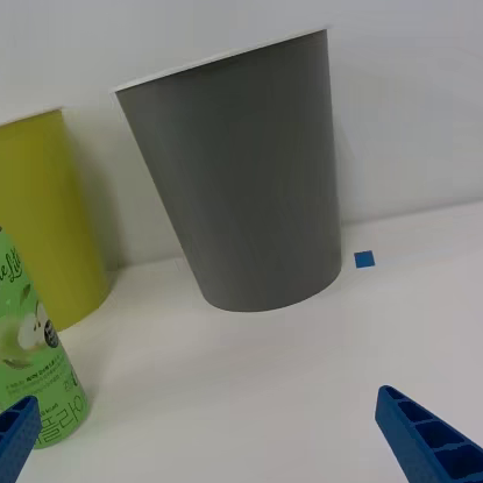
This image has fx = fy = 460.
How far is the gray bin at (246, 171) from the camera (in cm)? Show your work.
Actual size: about 22.6 cm
Edge pixels: (220, 60), (290, 304)
Size in pixels = sqrt((290 - 220)^2 + (304 - 60)^2) = 254 px
Distance from the camera = focal length * actual size / size in pixels = 460 * 22.6 / 254 = 40.9 cm
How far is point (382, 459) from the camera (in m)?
0.262
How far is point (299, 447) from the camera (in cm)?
28.5
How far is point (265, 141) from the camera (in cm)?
37.0
